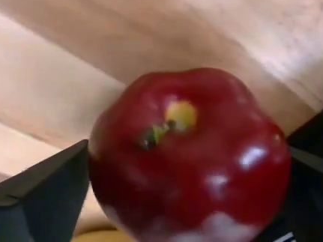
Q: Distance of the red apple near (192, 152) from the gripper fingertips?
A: ~0.038 metres
